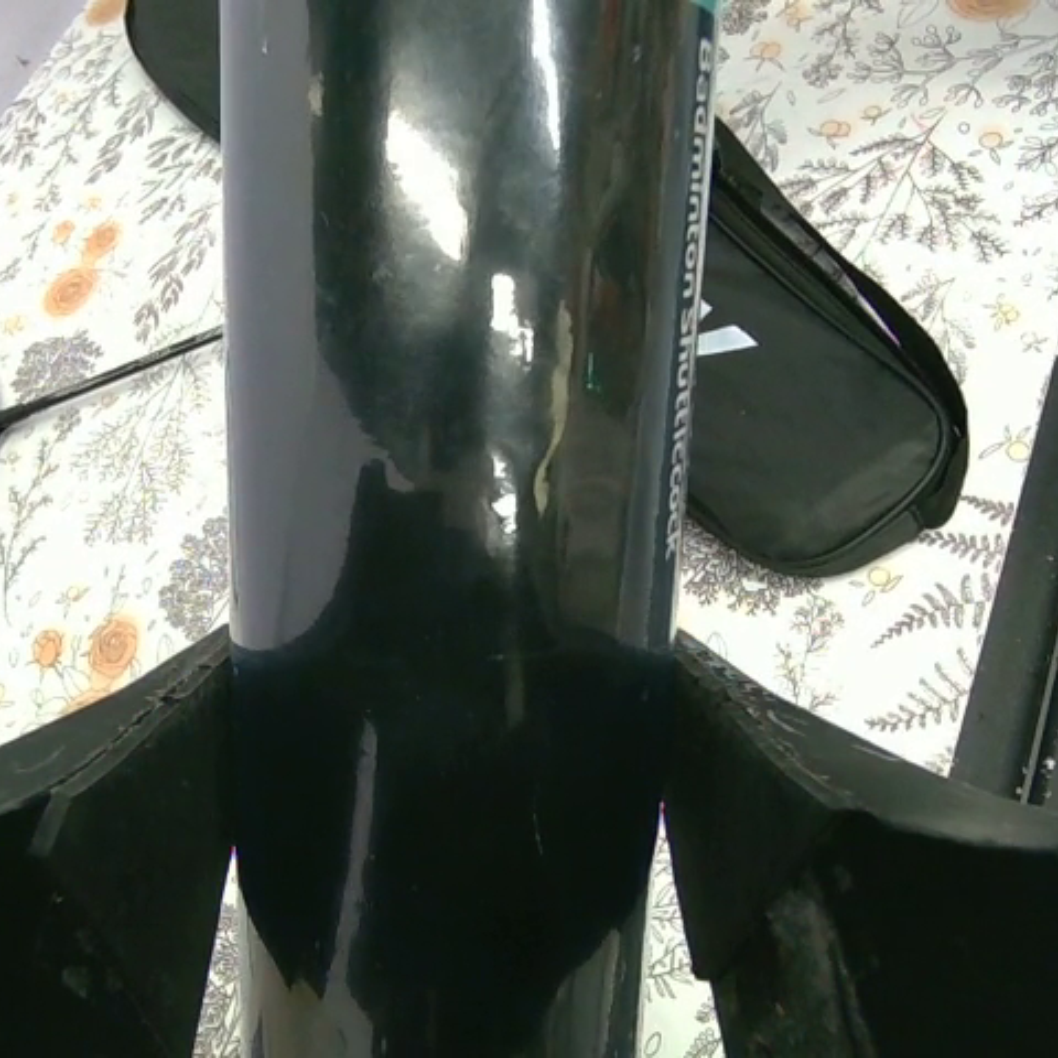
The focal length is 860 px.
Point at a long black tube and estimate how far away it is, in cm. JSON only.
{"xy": [466, 181], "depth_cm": 8.9}
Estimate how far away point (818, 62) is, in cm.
43.1
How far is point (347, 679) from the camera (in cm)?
10.1
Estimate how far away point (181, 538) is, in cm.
42.6
